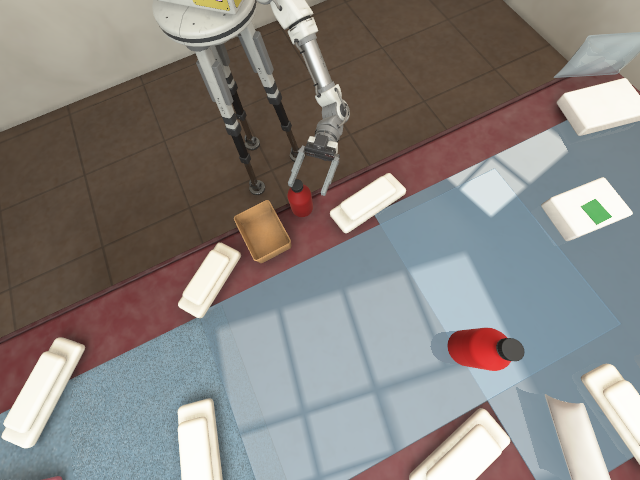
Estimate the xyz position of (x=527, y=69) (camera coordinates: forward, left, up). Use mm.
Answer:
(2020, -1387, 1140)

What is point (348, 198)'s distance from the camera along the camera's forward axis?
914 millimetres

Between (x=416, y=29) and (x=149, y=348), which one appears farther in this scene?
(x=416, y=29)

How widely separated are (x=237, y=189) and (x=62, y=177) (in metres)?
1.176

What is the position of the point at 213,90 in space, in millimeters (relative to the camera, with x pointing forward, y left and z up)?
(1182, 417, 585)

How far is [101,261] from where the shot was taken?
1.756 metres

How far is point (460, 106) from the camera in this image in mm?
1956

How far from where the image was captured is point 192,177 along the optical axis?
1904 mm

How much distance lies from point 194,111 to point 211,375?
186.1cm

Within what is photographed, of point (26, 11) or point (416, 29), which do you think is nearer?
point (26, 11)

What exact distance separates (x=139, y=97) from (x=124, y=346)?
197.6 cm

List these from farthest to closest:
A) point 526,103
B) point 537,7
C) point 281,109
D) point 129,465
point 537,7 > point 281,109 > point 526,103 > point 129,465

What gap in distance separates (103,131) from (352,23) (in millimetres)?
1943

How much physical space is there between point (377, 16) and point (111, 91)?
6.661 ft

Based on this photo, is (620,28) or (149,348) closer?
(149,348)

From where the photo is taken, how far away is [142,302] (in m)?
0.904

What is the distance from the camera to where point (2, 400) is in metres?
0.838

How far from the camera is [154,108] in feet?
6.910

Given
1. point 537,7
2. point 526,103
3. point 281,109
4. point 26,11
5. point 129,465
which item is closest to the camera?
point 129,465

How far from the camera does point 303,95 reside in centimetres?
206.3

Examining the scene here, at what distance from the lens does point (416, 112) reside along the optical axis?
77.22 inches

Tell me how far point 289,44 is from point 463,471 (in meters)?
2.557

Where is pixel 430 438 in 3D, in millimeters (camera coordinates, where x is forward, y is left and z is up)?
(748, -273, -491)
